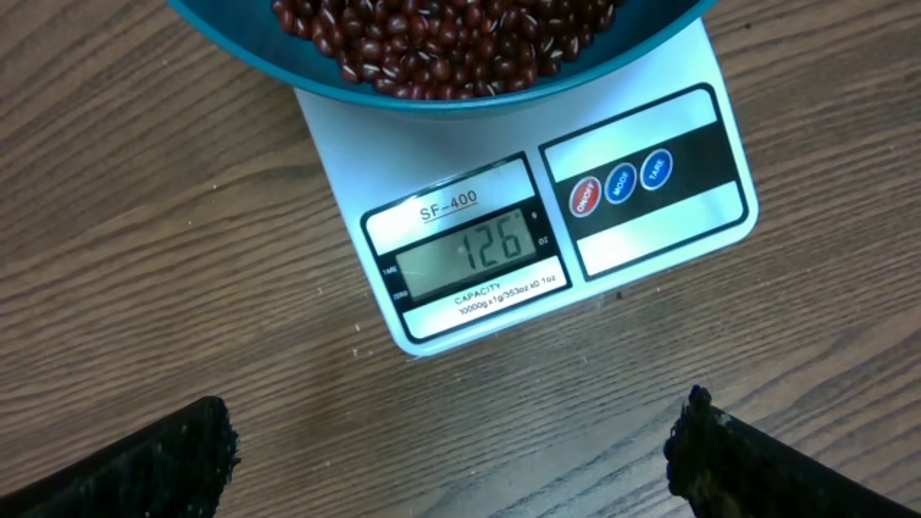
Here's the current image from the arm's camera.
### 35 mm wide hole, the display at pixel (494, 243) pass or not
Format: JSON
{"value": true}

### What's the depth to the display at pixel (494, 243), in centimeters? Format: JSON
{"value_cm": 18.2}

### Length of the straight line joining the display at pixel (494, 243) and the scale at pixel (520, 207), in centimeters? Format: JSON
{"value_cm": 1.7}

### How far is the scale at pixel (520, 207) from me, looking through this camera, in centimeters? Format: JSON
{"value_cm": 18.0}

